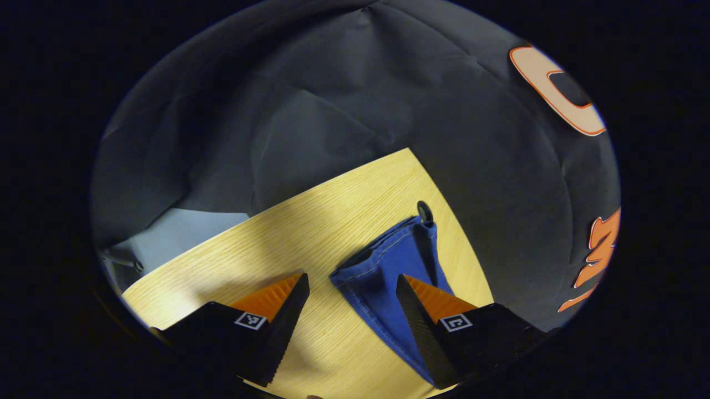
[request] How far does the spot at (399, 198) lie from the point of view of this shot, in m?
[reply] Estimated at 0.324 metres.
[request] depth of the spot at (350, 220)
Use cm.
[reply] About 22.7 centimetres from the camera.
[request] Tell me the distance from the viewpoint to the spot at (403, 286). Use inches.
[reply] Somewhere near 5.1 inches.
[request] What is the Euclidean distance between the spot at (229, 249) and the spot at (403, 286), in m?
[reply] ~0.154 metres
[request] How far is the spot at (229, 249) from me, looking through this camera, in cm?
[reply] It's about 12.2 centimetres away.
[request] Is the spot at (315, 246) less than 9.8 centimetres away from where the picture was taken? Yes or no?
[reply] no
